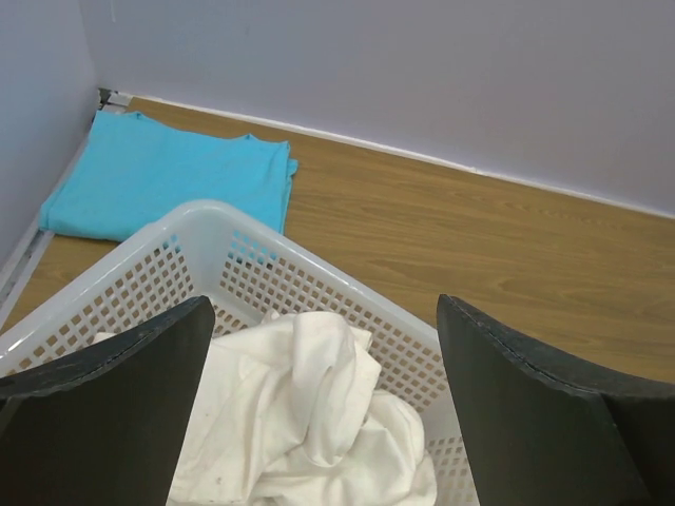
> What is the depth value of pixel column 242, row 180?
approximately 21.1 inches
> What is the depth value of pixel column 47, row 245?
approximately 16.9 inches
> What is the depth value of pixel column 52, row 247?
approximately 16.9 inches
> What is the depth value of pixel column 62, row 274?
approximately 16.3 inches
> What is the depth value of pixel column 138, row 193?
approximately 18.8 inches
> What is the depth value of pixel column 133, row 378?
approximately 3.7 inches
